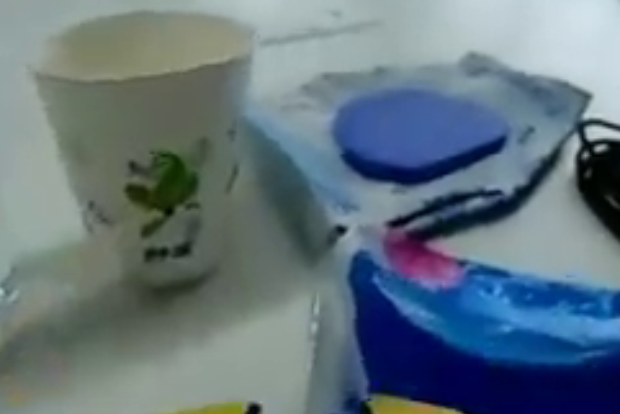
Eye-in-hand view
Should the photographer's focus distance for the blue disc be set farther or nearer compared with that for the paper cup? farther
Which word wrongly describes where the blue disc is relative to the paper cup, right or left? left
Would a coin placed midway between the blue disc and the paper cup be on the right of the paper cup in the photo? yes
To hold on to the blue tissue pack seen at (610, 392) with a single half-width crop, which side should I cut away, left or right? left
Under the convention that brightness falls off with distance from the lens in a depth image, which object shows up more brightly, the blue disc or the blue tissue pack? the blue tissue pack
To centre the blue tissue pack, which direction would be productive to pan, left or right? right
